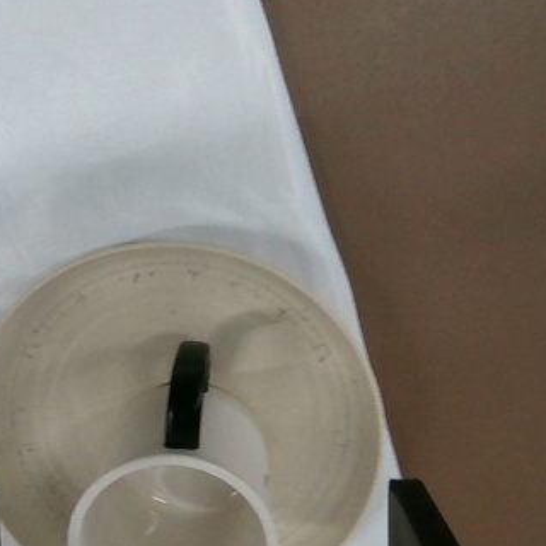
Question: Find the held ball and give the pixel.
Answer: This photo doesn't show any held ball.

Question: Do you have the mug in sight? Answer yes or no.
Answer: yes

